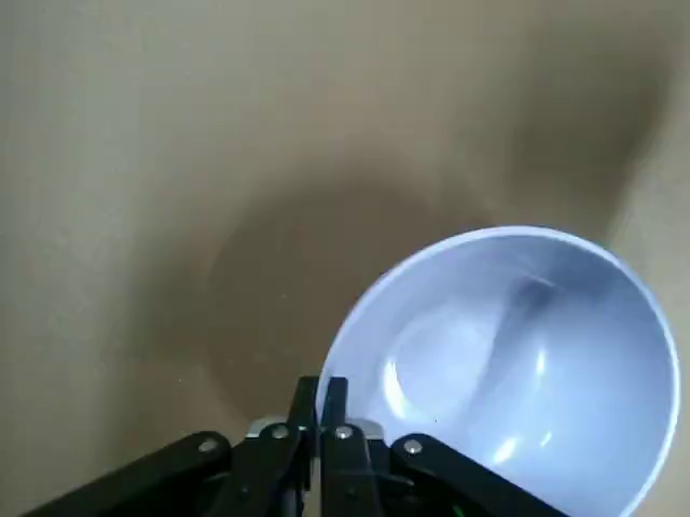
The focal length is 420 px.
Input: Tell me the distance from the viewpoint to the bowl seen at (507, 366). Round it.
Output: About 19cm from the camera.
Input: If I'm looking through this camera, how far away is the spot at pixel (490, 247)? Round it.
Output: Roughly 15cm from the viewpoint.
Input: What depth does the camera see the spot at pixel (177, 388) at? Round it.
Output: Depth: 19cm.
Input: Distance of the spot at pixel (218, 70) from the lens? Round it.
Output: I'd say 17cm.
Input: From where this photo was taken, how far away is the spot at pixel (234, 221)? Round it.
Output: About 18cm from the camera.
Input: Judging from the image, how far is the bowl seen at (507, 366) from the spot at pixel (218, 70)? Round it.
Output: It comes to 18cm.
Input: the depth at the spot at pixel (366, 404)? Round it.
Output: Depth: 18cm.
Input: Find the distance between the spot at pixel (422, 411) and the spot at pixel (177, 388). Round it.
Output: Just about 11cm.
